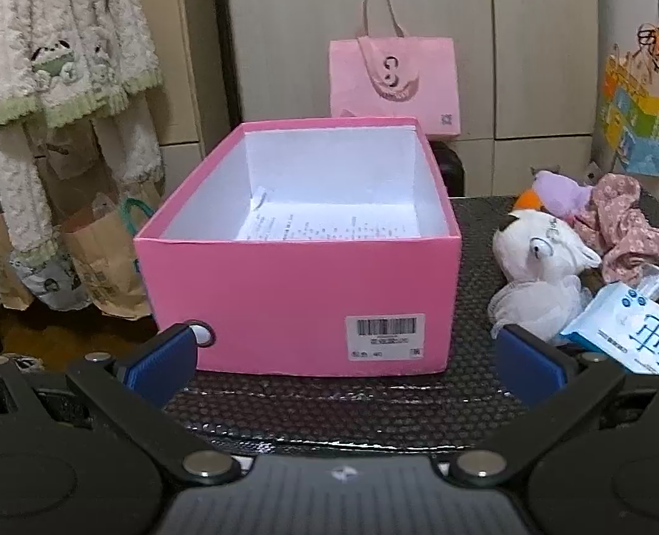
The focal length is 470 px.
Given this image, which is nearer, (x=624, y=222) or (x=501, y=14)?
(x=624, y=222)

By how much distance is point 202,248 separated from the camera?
27.4 cm

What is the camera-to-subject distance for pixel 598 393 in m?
0.079

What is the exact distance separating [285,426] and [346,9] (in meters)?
1.092

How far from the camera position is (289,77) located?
45.66 inches

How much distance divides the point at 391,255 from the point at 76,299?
1290 mm

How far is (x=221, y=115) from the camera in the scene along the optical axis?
4.735ft

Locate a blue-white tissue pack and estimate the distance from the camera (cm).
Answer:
[648, 333], 27.6 cm

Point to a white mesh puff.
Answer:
(535, 302)

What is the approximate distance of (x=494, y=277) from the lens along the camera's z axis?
0.412m

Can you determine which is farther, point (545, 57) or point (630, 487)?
point (545, 57)

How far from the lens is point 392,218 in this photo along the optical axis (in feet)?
1.715

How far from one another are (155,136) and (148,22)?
0.356 m

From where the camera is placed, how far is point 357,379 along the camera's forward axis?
318mm

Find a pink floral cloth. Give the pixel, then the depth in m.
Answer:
(626,221), 0.334 m

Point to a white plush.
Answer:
[541,246]

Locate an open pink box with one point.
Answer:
(298,296)

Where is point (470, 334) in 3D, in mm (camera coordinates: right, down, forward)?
(109, 53, 350)

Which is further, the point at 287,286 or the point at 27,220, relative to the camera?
the point at 27,220

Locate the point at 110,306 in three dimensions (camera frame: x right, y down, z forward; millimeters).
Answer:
(-619, 123, 1221)

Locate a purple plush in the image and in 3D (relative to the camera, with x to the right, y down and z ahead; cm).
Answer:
(560,193), at (26.1, -7.9, 47.6)

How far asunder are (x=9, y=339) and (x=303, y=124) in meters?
1.504

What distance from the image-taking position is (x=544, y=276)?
33.4 cm
